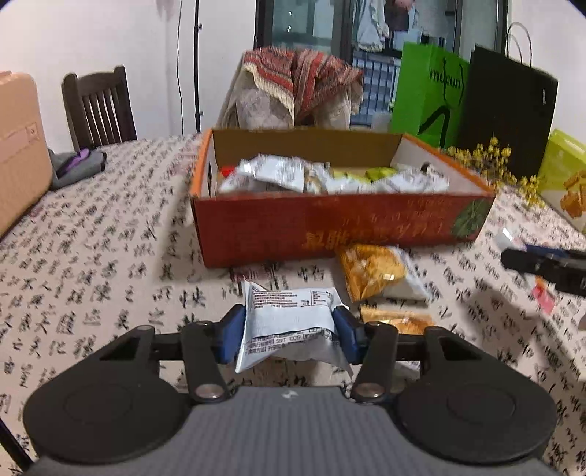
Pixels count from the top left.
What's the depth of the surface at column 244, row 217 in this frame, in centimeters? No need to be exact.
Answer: Measured from the camera, the surface at column 244, row 217 is 21 centimeters away.
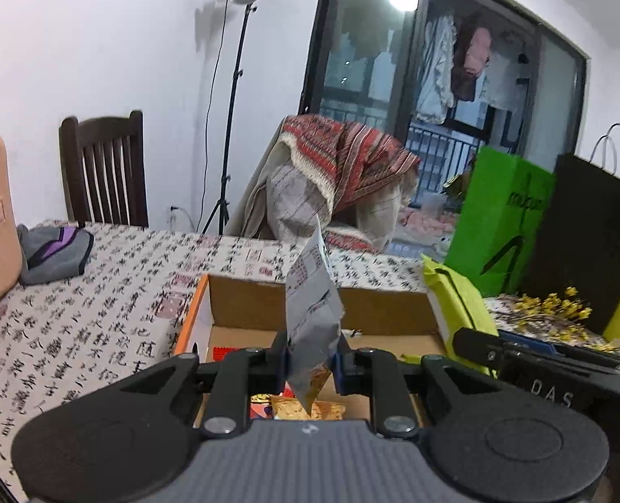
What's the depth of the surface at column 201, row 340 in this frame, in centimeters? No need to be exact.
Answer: Measured from the camera, the surface at column 201, row 340 is 28 centimeters away.
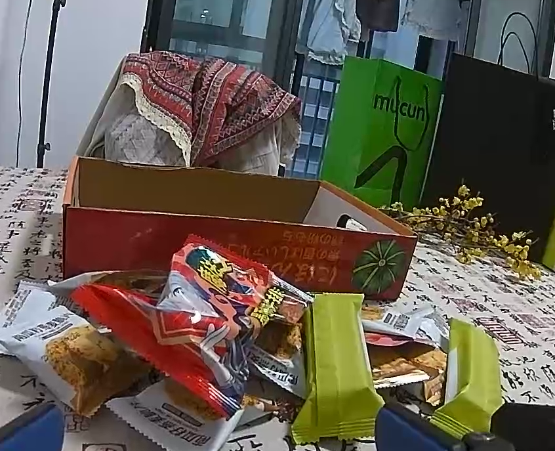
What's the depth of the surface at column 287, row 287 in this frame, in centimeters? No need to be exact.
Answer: Measured from the camera, the surface at column 287, row 287 is 35 centimeters away.
